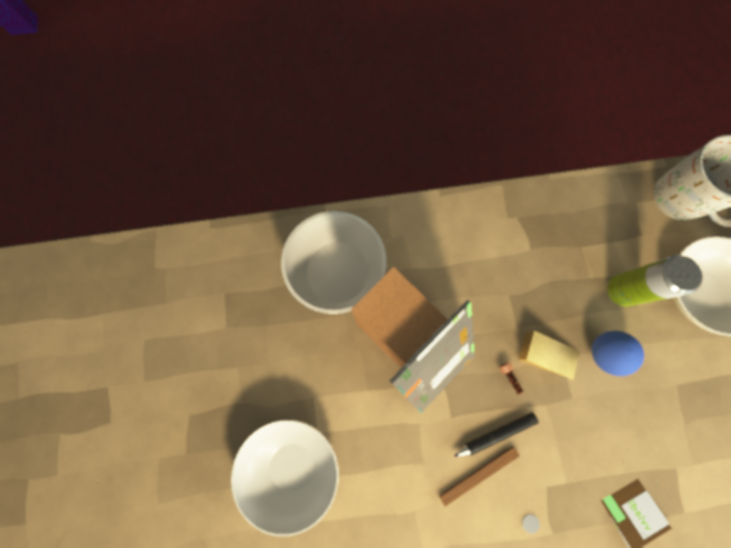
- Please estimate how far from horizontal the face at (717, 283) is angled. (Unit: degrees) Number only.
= 1
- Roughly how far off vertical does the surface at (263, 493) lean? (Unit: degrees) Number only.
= 56
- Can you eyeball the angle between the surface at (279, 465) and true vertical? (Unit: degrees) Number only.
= 90
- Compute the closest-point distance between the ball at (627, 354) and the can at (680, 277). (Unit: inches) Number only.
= 1.9
